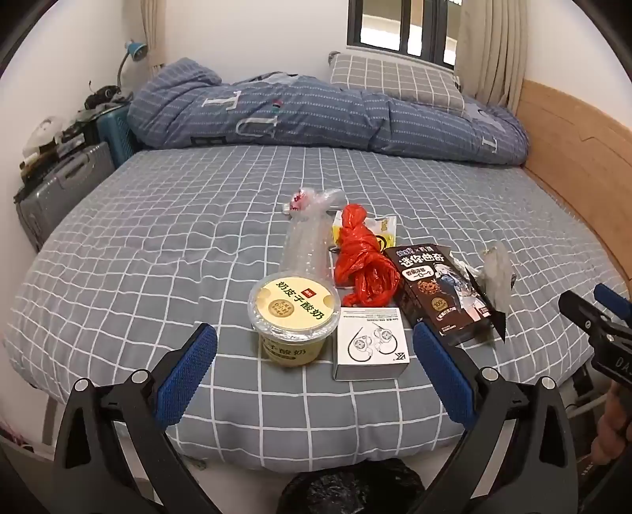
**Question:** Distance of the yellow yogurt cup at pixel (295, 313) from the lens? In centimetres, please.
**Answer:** 21 cm

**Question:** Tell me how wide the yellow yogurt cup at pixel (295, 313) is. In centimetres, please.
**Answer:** 8 cm

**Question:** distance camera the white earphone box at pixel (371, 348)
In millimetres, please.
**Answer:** 220 mm

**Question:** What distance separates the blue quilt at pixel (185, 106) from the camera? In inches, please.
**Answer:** 29 in

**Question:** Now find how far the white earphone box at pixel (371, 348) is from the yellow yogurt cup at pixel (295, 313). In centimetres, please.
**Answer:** 8 cm

